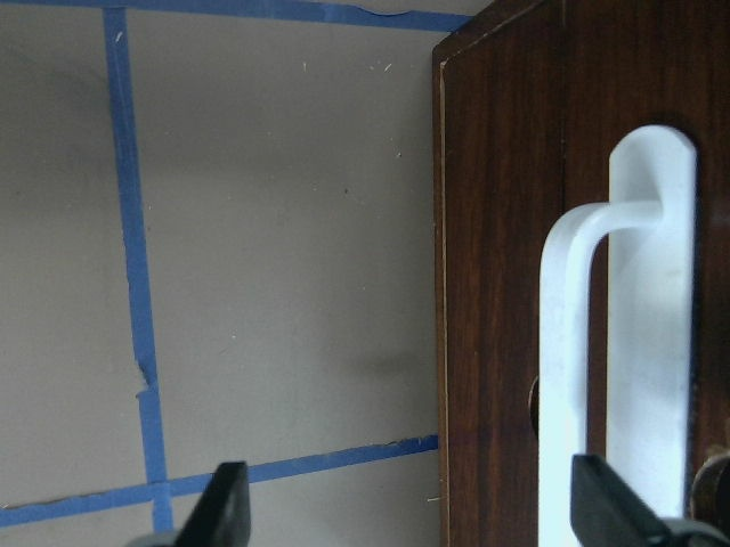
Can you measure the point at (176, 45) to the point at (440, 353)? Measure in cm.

About 21.4 centimetres.

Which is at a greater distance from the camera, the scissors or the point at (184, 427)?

I don't see the scissors anywhere in the frame.

